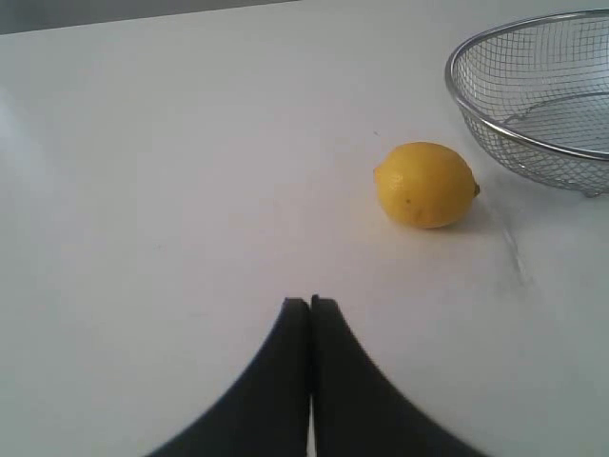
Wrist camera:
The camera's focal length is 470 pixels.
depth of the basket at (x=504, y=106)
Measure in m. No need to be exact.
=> The camera is 0.41 metres from the basket at (x=504, y=106).
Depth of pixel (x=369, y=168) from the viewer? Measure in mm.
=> Close to 368 millimetres.
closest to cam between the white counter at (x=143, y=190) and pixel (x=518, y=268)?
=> It looks like pixel (x=518, y=268) is nearer.
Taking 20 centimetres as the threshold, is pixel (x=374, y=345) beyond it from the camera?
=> Yep.
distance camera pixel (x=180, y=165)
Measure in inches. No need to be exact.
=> I'd say 15 inches.
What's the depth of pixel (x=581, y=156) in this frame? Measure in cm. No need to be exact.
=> Maybe 26 centimetres.
